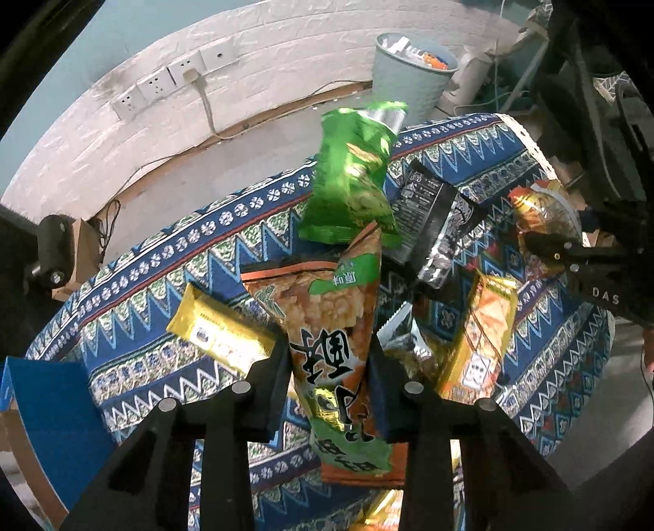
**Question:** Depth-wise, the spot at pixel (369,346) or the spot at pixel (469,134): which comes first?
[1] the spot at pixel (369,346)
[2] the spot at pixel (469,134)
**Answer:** 1

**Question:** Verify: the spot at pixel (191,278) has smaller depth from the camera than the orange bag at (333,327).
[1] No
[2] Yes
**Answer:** 1

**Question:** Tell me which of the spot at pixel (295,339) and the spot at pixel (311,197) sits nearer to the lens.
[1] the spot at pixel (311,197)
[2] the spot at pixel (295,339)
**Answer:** 2

